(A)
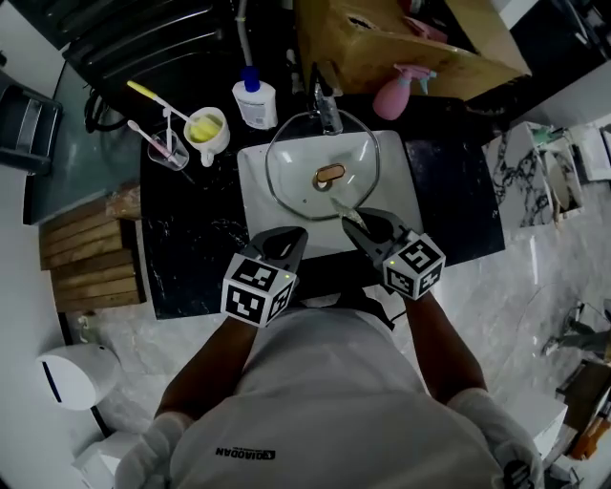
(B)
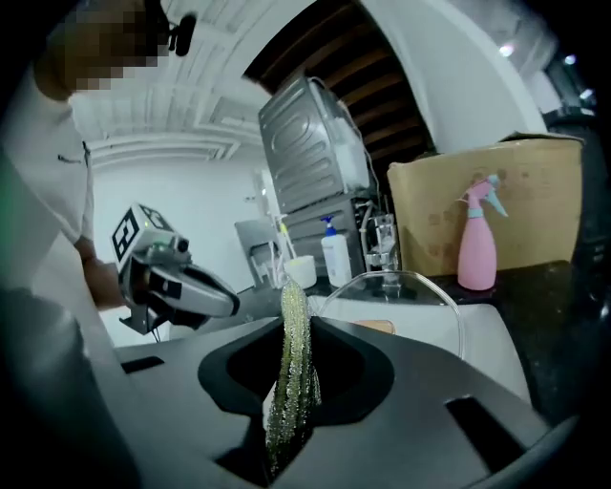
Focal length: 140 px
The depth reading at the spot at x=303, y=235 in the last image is 0.880 m.
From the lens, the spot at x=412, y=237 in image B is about 0.302 m away.
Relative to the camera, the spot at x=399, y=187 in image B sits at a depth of 0.295 m.
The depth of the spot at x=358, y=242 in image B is 0.667 m.
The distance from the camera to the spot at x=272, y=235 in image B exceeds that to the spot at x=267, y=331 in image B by 2.269 m.
